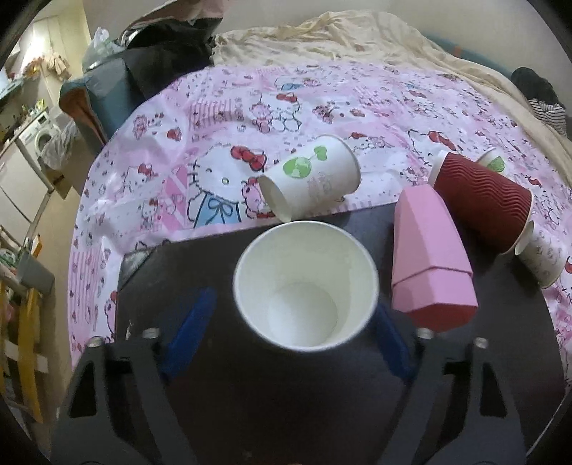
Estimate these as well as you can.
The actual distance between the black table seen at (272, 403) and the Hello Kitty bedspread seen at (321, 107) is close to 16.8 in.
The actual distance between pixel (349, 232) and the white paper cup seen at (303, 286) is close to 3.4 in.
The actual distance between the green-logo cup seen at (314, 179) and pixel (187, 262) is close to 5.4 in.
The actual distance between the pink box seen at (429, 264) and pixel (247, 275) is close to 4.4 in.
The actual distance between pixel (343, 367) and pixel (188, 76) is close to 22.5 in.
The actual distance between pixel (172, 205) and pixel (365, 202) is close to 8.5 in.
